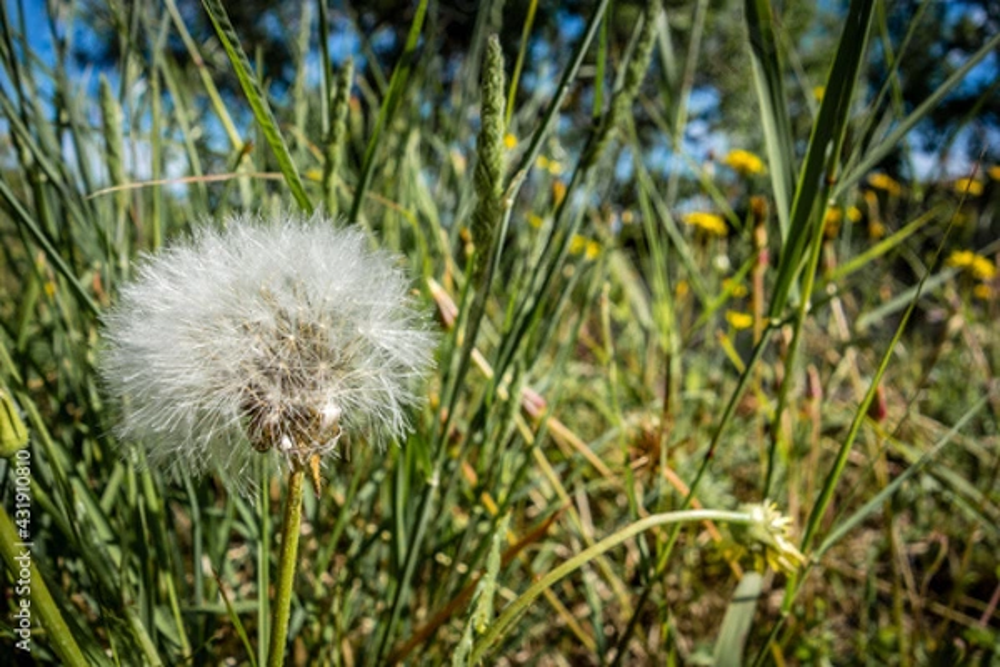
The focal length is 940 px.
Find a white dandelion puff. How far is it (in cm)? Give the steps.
Pixel: (264, 347)
Edge pixels: (104, 377), (424, 317)
Size in the image = √((424 - 104)² + (377 - 317)²) = 326 px
Actual size ≈ 4.8 cm
Depth = focal length · actual size / size in the image = 940 · 4.8 / 326 = 13.8 cm
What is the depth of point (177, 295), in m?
0.14
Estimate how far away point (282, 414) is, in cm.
12.9
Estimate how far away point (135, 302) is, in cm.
14.0
